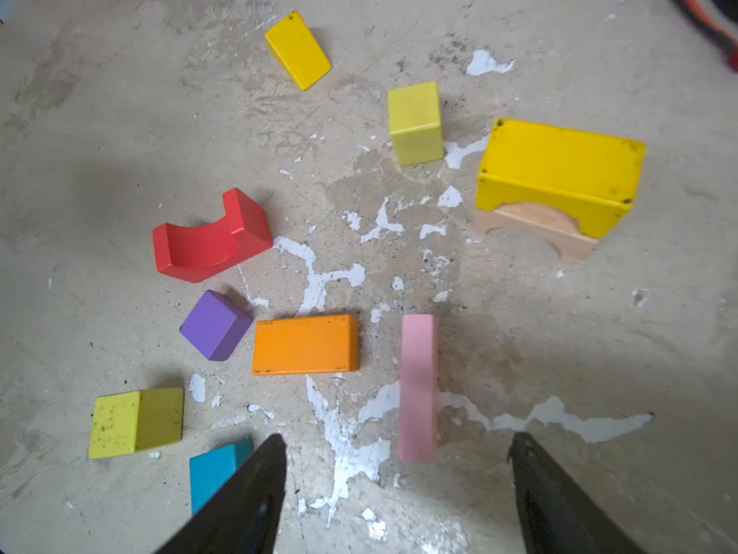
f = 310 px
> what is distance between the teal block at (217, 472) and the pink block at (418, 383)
About 11.8 cm
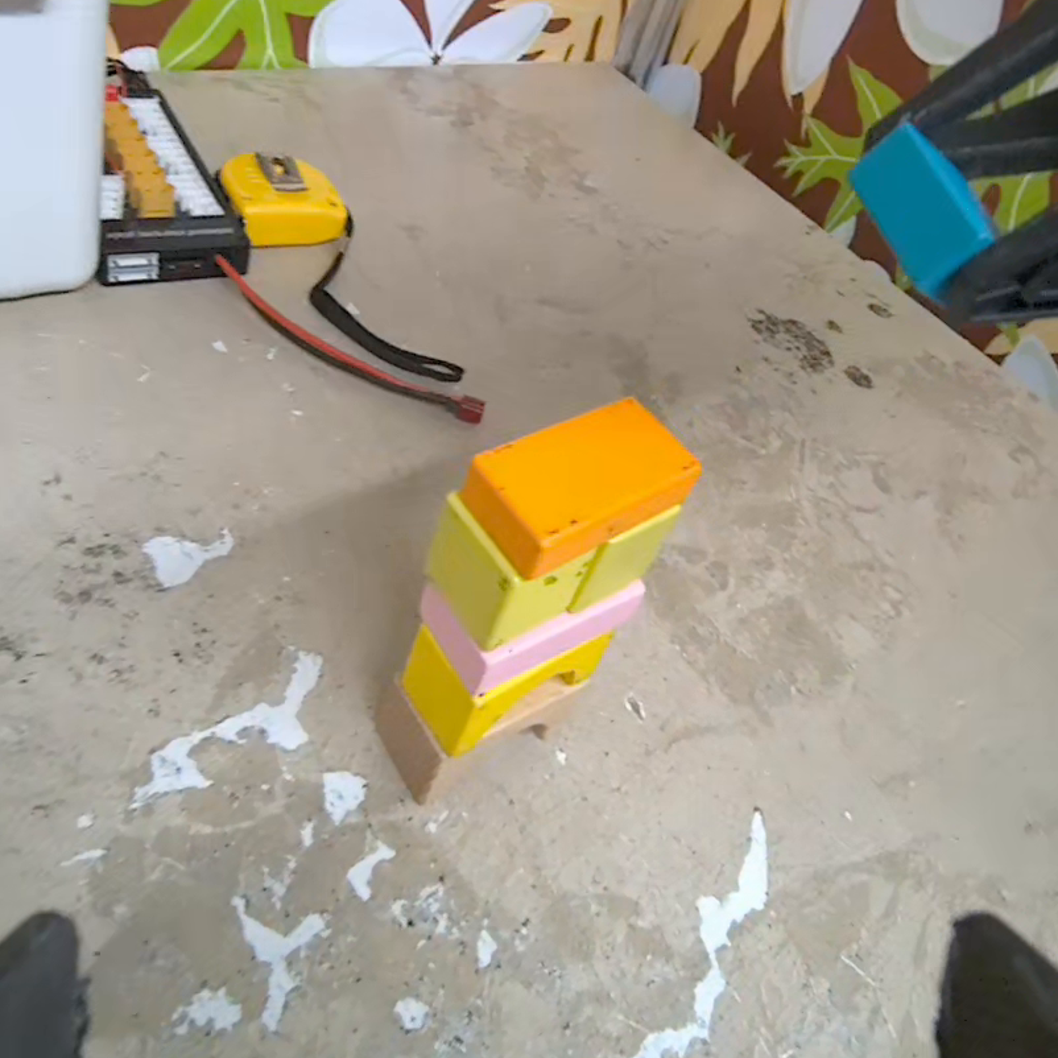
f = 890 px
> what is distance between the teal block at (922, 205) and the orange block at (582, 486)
About 9.2 cm
